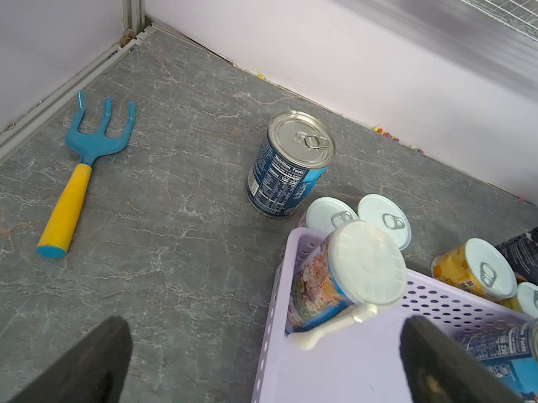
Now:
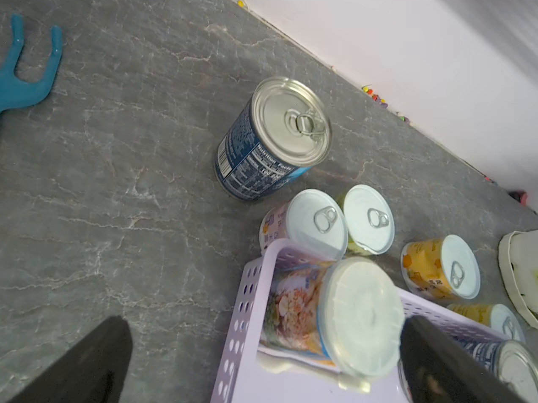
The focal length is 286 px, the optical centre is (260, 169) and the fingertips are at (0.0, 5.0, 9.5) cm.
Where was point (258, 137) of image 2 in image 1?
[275, 150]
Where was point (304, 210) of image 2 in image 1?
[322, 213]
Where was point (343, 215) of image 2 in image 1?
[358, 217]
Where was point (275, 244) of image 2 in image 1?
[295, 231]
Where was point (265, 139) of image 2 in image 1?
[281, 151]
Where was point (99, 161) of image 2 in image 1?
[159, 189]
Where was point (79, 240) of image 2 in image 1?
[146, 245]
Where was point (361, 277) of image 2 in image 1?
[362, 232]
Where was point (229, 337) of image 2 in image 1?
[266, 326]
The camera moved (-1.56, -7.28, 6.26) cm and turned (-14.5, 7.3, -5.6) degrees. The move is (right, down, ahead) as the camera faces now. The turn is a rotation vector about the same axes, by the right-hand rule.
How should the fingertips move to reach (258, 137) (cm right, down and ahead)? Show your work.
Same point in image 1: (275, 150)
Lens distortion: small
With the camera's turn undone = (275, 150) rotated by (14.5, -7.3, 5.6) degrees = (244, 74)
Shift in y = 74 − 137 = -63 px
Pixels from centre = 74 − 169 = -95 px
Depth = (focal length × move down − pixels from centre × move ahead) ÷ shift = (286 × (-7.28) − (-95) × 6.26) ÷ (-63) = (-2082.08 − (-594.7)) ÷ (-63) = -1487.38 ÷ (-63) = 23.6 cm
Right of the camera = (x − centre x) × depth ÷ focal length = (258 − 260) × 23.6 ÷ 286 = -0.2 cm
Down from the camera = (y − centre y) × depth ÷ focal length = (137 − 169) × 23.6 ÷ 286 = -2.6 cm
From the fingertips = (right, down, depth) − fingertips = (-0.2, -2.6, 23.6) − (0.0, 5.0, 9.5) = (-0.2, -7.6, 14.1) cm
Between the fingers? no
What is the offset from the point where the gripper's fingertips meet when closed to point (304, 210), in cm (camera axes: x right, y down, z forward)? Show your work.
Same point in image 1: (322, 213)
Lens distortion: small
With the camera's turn undone = (322, 213) rotated by (14.5, -7.3, 5.6) degrees = (283, 144)
Shift in y = 144 − 210 = -66 px
Pixels from centre = 144 − 169 = -25 px
Depth = (focal length × move down − pixels from centre × move ahead) ÷ shift = (286 × (-7.28) − (-25) × 6.26) ÷ (-66) = (-2082.08 − (-156.5)) ÷ (-66) = -1925.58 ÷ (-66) = 29.2 cm
Right of the camera ≈ 4.4 cm
Down from the camera ≈ 3.9 cm
From the fingertips = (right, down, depth) − fingertips = (4.4, 3.9, 29.2) − (0.0, 5.0, 9.5) = (4.4, -1.1, 19.7) cm
Between the fingers? no
